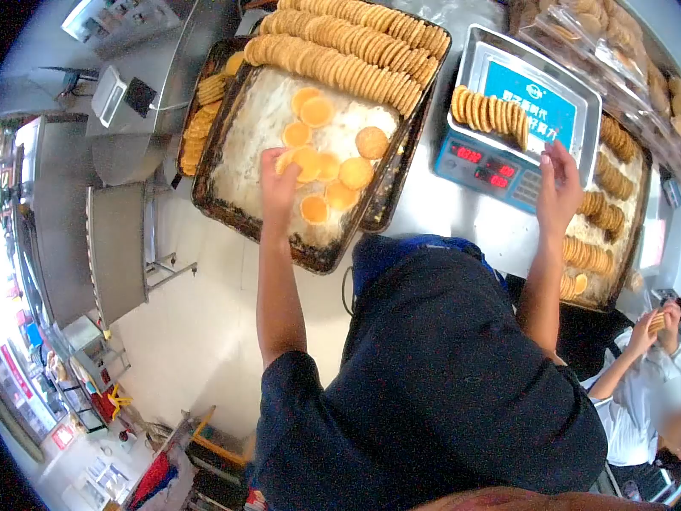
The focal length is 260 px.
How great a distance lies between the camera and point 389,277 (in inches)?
17.89

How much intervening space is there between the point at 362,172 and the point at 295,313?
306mm

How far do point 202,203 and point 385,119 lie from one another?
0.47m

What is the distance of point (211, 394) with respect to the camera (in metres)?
2.29

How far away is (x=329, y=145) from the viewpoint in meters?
0.52

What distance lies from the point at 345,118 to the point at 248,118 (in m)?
0.23

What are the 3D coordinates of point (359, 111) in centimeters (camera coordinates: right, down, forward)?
(3.6, -29.7, 48.6)

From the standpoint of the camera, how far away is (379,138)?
0.49 m

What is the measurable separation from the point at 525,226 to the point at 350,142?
19.94 inches

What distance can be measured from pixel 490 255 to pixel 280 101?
64.4cm

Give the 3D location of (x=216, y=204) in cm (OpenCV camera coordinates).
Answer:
(-30.8, -12.4, 58.8)

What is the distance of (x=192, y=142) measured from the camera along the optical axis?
0.55m

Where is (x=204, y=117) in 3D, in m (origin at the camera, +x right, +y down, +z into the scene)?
(-0.345, -0.339, 0.526)

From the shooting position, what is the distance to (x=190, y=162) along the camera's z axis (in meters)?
0.58

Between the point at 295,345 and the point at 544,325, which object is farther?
the point at 295,345

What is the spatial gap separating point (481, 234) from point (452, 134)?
0.886 feet

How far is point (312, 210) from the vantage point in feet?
1.83

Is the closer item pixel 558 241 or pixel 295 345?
pixel 558 241

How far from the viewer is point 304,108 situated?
19.39 inches

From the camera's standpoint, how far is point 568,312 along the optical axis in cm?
53.7
